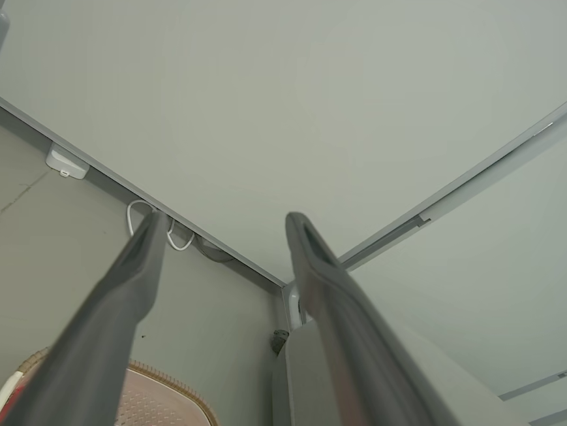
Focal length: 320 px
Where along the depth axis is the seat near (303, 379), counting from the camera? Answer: 645 mm.
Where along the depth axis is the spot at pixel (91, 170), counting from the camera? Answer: 752 mm.
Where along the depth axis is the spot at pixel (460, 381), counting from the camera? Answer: 690 mm.
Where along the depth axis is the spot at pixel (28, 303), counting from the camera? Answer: 472 mm.
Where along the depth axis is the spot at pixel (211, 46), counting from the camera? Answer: 568 mm.
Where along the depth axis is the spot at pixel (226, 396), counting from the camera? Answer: 671 mm.
